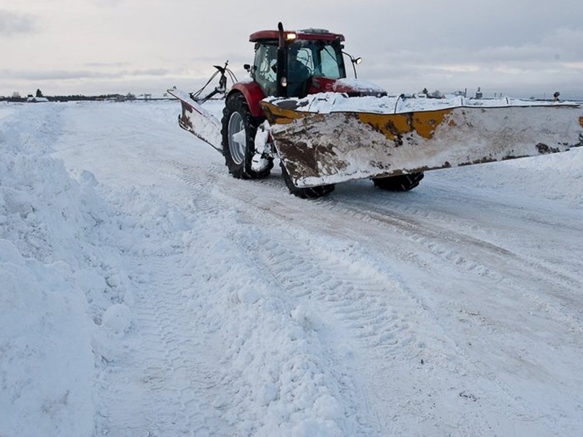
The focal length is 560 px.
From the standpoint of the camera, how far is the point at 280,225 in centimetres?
563

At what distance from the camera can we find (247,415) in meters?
2.48

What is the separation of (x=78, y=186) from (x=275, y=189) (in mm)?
3140

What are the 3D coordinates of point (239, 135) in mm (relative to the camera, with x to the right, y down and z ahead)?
(-806, -1295, 8727)

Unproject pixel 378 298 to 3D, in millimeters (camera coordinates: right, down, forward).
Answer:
(589, 535, 3714)

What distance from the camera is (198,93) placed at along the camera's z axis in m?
11.0

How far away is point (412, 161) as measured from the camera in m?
5.81

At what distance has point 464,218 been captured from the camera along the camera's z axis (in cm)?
584

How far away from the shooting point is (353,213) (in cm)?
613

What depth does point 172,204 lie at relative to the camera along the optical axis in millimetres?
6299

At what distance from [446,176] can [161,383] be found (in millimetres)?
6644

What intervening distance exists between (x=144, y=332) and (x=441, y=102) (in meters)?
4.13

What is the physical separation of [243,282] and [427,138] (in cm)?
284

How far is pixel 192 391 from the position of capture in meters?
2.71

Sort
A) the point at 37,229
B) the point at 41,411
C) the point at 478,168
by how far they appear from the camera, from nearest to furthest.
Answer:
the point at 41,411 < the point at 37,229 < the point at 478,168

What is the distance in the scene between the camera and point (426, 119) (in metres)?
5.64

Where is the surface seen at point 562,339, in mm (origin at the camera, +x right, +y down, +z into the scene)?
(1576, 702, 3151)

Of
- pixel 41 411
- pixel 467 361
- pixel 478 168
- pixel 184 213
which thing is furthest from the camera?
pixel 478 168

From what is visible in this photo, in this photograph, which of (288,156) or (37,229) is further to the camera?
(288,156)

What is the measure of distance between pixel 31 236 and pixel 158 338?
1.28m

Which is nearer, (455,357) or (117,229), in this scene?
(455,357)

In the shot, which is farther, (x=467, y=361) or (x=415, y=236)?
(x=415, y=236)

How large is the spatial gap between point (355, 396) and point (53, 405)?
130 centimetres
